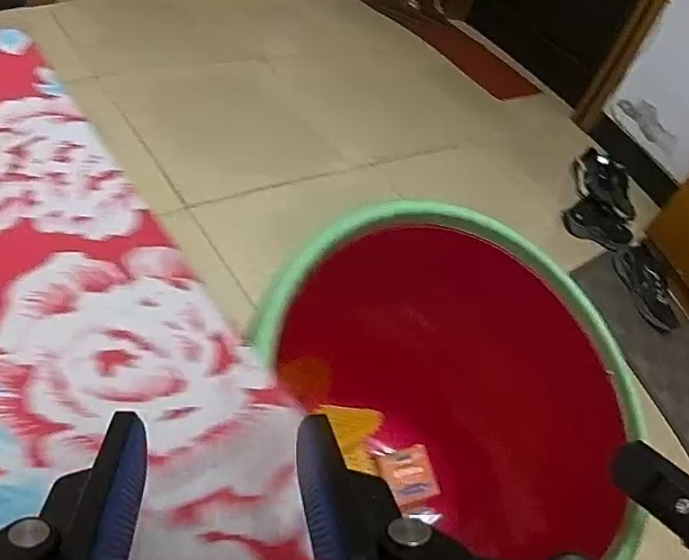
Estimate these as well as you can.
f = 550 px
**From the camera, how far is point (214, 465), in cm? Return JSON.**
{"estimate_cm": 17}

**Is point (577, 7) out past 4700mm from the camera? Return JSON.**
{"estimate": false}

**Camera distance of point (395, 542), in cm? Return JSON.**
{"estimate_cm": 8}

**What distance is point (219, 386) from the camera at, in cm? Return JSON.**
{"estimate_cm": 18}

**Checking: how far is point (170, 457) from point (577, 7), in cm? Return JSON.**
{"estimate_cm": 255}

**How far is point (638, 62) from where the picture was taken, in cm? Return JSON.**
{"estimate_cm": 186}

